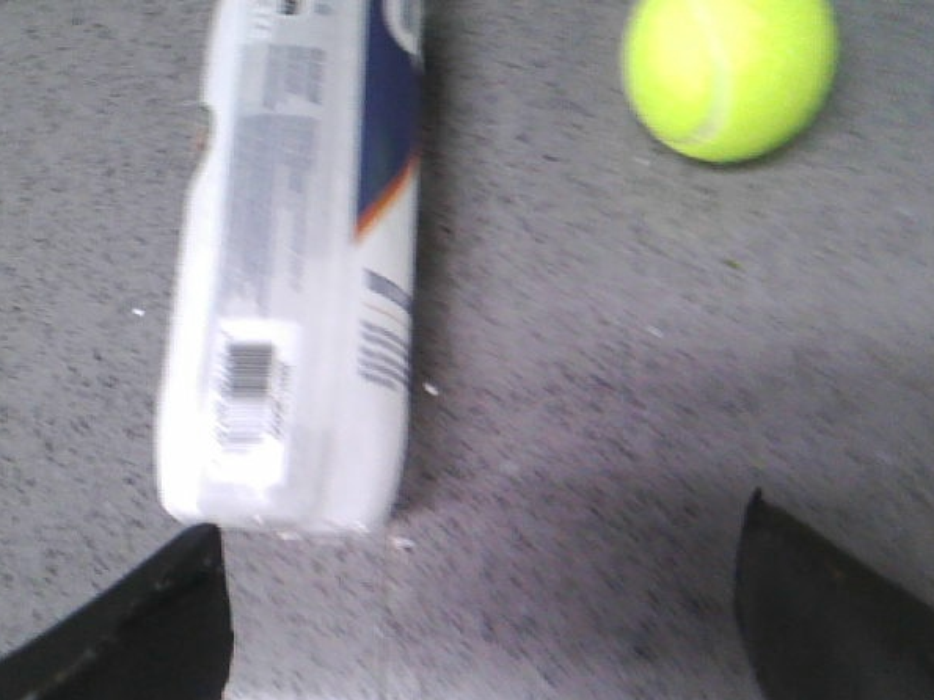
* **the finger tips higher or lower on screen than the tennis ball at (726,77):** lower
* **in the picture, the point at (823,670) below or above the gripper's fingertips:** below
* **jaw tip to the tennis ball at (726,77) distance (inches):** 7.5
